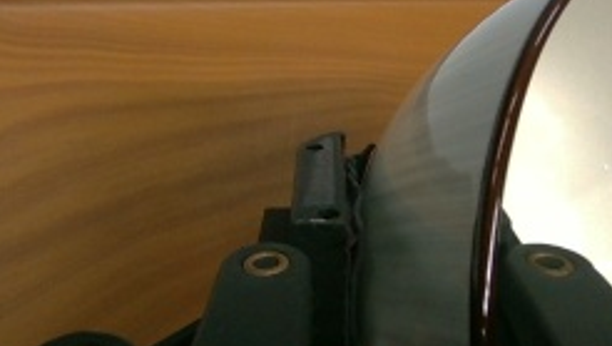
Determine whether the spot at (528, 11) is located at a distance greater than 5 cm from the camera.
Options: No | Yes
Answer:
Yes
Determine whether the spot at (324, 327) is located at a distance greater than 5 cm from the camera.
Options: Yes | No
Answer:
Yes
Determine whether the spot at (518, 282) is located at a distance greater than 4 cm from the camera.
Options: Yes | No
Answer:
Yes
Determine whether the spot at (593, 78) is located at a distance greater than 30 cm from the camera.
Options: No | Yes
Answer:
No
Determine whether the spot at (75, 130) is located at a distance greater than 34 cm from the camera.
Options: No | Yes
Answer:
No
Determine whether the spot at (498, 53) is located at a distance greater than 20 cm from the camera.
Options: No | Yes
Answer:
No
